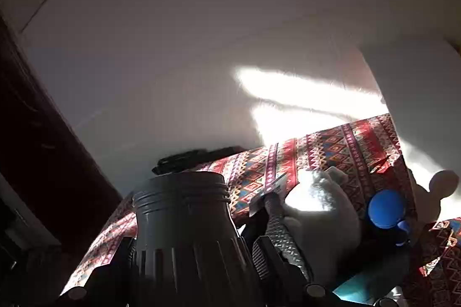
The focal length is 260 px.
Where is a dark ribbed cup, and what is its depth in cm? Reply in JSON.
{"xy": [193, 277], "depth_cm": 7.1}
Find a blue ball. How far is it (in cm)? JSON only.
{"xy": [386, 209], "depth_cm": 24.3}
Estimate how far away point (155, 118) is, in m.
0.824
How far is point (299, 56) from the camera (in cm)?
58.6
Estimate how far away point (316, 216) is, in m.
0.267
